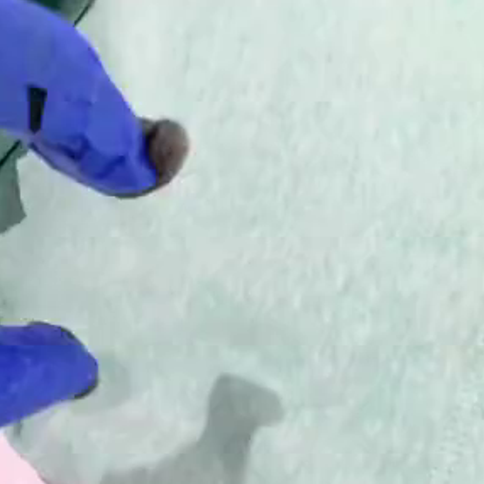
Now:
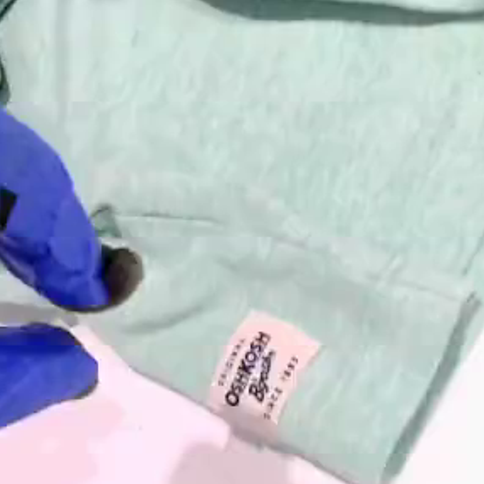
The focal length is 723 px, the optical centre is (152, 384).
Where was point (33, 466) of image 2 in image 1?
out of view
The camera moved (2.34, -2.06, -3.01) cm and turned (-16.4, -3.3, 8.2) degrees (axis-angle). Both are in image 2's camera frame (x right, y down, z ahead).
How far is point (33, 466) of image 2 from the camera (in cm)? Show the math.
Same point in image 1: out of view, so can't triangulate
Depth by eye ≈ 19.5 cm
